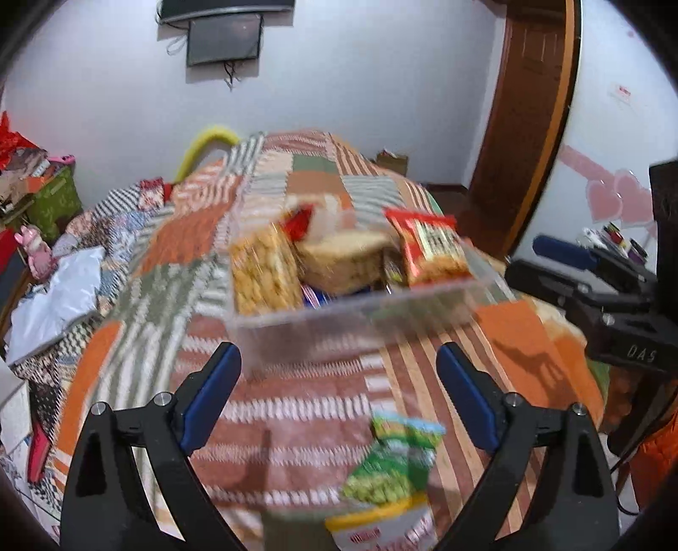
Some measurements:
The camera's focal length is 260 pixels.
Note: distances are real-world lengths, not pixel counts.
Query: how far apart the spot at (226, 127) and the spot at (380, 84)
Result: Roughly 39.3 inches.
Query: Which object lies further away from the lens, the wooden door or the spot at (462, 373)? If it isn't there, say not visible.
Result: The wooden door.
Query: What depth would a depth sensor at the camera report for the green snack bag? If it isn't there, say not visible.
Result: Roughly 5.4 inches.
